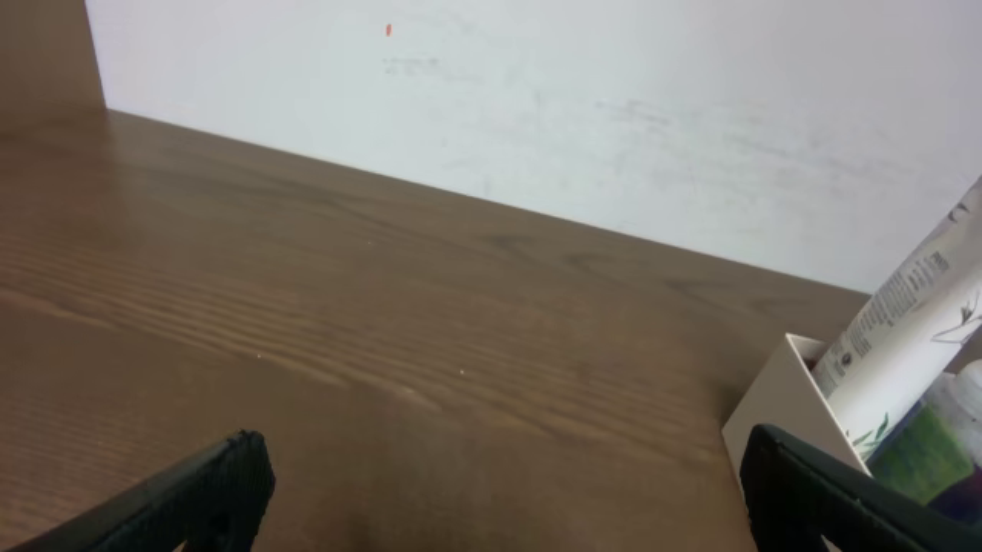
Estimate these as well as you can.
Input: How far do the arm's fingertips sit from the bottle at <909, 331> in meters? Roughly is fine.
Output: roughly 0.25 m
